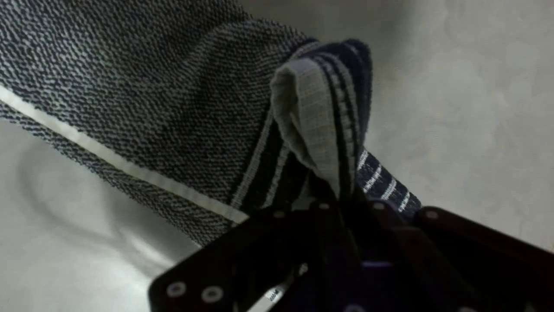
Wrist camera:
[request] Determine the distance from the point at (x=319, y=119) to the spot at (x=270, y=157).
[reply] ~4.6 centimeters
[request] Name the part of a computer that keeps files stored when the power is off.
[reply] The storage drive, such as an SSD
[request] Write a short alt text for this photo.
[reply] Close view of a dark robotic gripper at a folded, striped cloth on a pale surface.
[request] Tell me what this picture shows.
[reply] A dark gripper is at the bottom of the view, up against a dark woven cloth with pale stripes that is folded over on a light grey surface.
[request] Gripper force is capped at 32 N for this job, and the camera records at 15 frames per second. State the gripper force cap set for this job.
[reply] The gripper force is capped at 32 N.
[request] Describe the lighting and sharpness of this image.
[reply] The image is dim and somewhat blurry, with a brighter patch near the bottom left.
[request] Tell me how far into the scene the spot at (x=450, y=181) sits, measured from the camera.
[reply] ~33.2 centimeters
